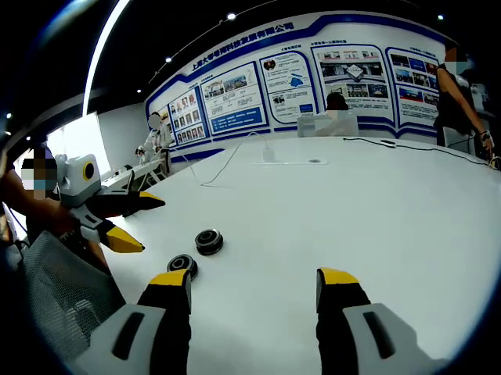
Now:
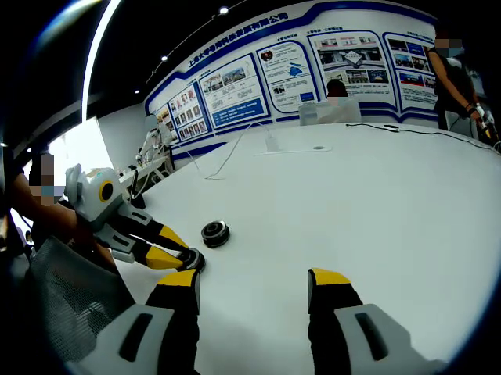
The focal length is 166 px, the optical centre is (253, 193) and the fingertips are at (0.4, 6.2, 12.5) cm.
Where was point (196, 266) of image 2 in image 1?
[188, 270]
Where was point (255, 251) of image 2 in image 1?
[249, 261]
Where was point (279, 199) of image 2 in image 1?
[274, 211]
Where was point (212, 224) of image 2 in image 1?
[206, 232]
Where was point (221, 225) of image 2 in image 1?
[215, 233]
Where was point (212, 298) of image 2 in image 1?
[205, 306]
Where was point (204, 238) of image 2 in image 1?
[198, 245]
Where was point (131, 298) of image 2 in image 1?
[123, 301]
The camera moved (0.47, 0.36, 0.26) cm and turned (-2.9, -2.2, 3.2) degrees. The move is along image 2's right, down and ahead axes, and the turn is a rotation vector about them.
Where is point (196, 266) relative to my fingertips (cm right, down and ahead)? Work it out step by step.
Same point in image 1: (188, 270)
Lens distortion: too large to triangulate
Estimated depth ≈ 18.6 cm
Right of the camera ≈ -7.2 cm
Down from the camera ≈ 9.2 cm
From the fingertips = (right, down, depth) − fingertips = (-7.2, 9.2, 18.6) − (0.4, 6.2, 12.5) = (-7.6, 3.0, 6.1) cm
Between the fingers? no
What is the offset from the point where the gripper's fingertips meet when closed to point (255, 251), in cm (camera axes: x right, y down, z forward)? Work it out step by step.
Same point in image 1: (249, 261)
Lens distortion: small
Corrected for the turn = (249, 261) rotated by (2.9, 2.2, -3.2) degrees = (259, 251)
Parallax in x = 259 − 255 = 4 px, too small to triangulate
Estimated depth ≈ 20.6 cm
Right of the camera ≈ 0.2 cm
Down from the camera ≈ 7.6 cm
From the fingertips = (right, down, depth) − fingertips = (0.2, 7.6, 20.6) − (0.4, 6.2, 12.5) = (-0.2, 1.4, 8.1) cm
Between the fingers? no
